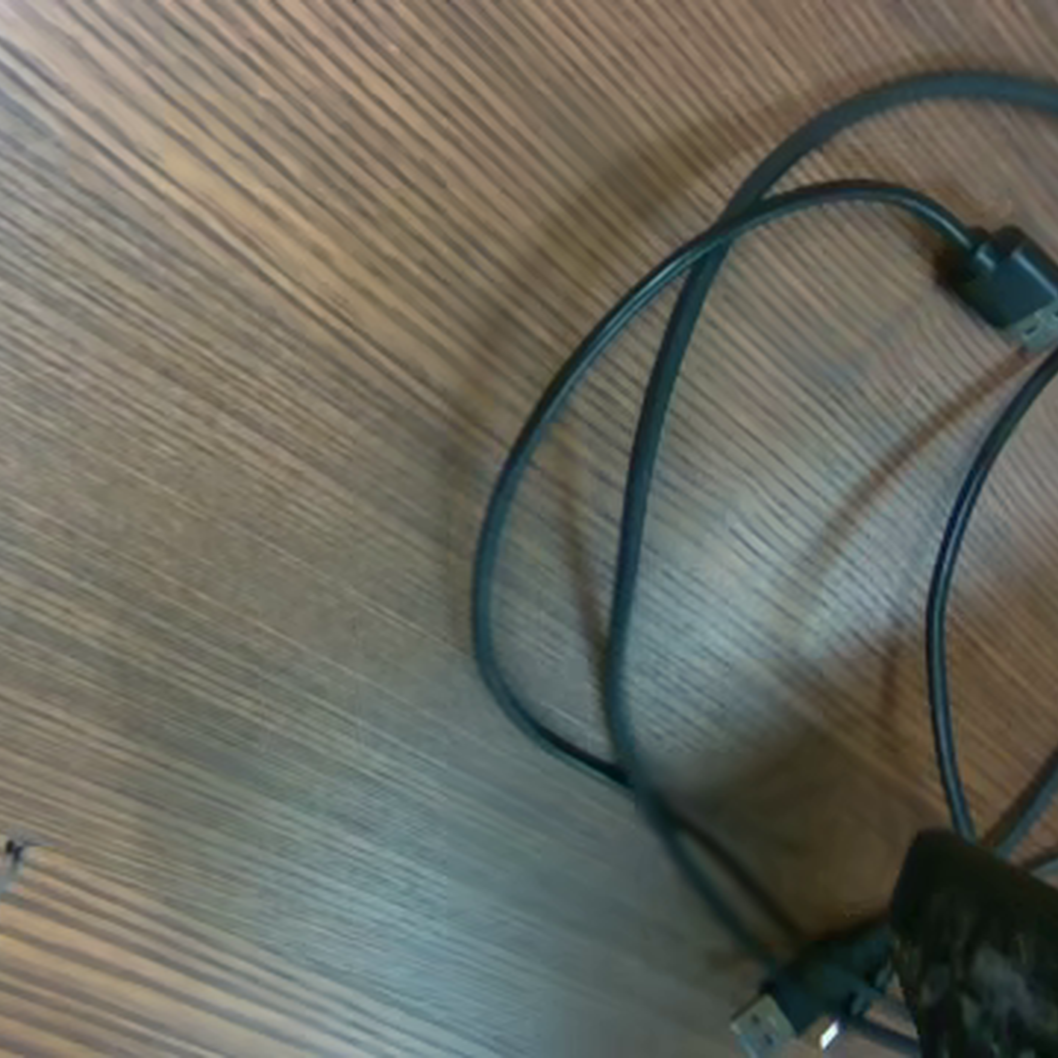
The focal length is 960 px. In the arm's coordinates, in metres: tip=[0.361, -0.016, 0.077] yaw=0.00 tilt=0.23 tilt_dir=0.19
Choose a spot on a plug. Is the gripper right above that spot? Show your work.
Plug: at (1006, 277)
Where the gripper would land: (335, 522)
Gap right in the picture ≈ 0.125 m
Gap up in the picture ≈ 0.042 m
Picture right, in the arm's axes = (cos(yaw), sin(yaw)) = (cos(0.00), sin(0.00)) = (1.000, 0.000)
Picture up, in the arm's axes = (-sin(yaw), cos(yaw)) = (0.000, 1.000)
Move = gap right × picture right + gap up × picture up = 0.125 × (1.000, 0.000) + 0.042 × (0.000, 1.000) = (0.125, 0.042) m
New position = tip + move = (0.361, -0.016) + (0.125, 0.042) = (0.486, 0.026) m
Length of the move = √(0.125² + 0.042²) = 0.132 m
Lined up (within 0.02 m)? 0.132 ≥ 0.02, so no
